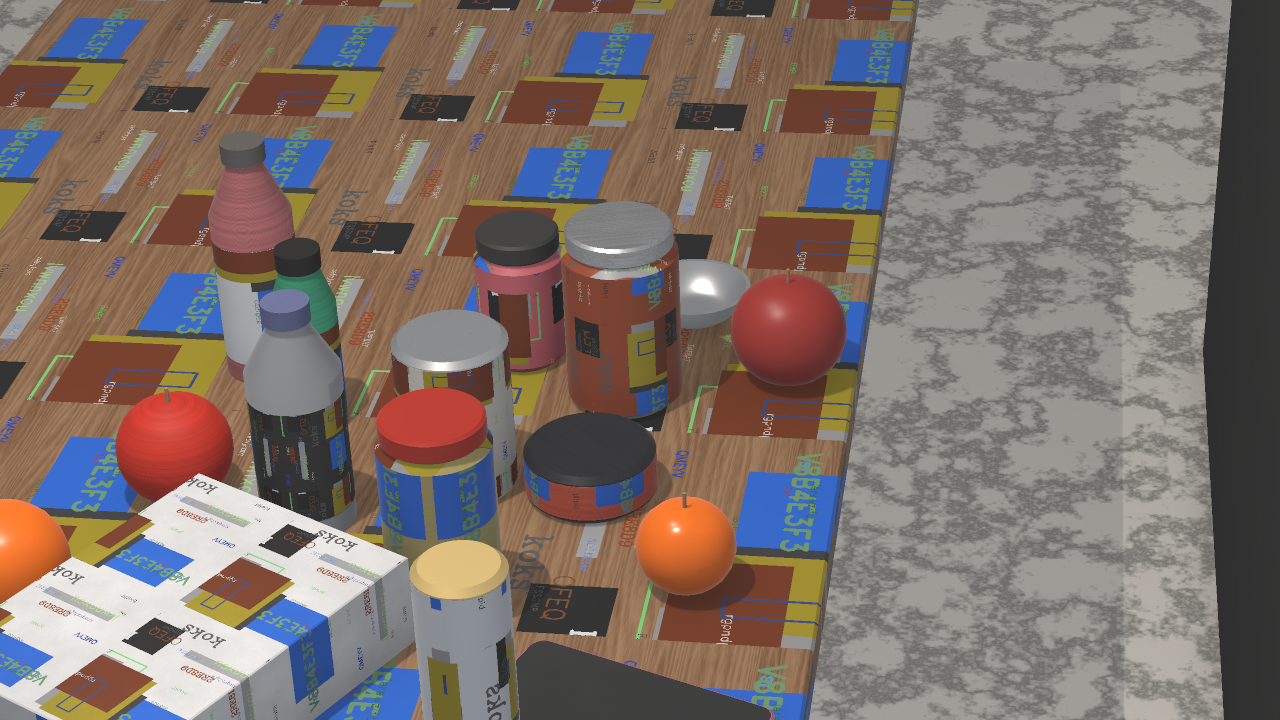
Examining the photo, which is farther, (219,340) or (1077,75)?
(1077,75)

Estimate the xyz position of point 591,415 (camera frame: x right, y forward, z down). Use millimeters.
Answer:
(-31, 1748, 36)

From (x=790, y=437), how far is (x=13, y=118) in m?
0.82

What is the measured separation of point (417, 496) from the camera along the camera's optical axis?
5.119 feet

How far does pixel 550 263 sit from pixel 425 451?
0.31 metres

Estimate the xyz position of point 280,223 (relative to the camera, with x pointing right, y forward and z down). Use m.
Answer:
(-0.241, 1.813, -0.092)

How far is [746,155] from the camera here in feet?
7.04

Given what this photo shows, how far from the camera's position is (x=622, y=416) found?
1.75 m

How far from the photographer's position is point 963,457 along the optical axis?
9.405 feet

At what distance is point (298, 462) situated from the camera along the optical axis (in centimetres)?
166.5

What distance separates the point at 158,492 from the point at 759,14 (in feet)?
2.89

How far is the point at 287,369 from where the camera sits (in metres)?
1.64

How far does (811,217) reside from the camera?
2049 mm

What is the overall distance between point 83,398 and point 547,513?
1.195 feet

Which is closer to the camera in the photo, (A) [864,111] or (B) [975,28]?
(A) [864,111]

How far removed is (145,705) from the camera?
1.46 metres

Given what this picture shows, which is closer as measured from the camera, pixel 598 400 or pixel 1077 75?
pixel 598 400
